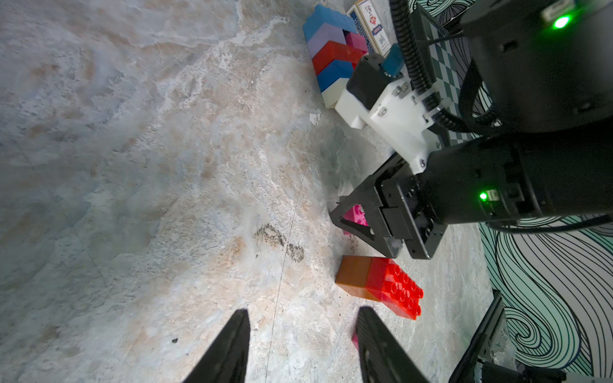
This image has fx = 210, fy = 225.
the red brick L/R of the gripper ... right
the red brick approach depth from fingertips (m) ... 0.075
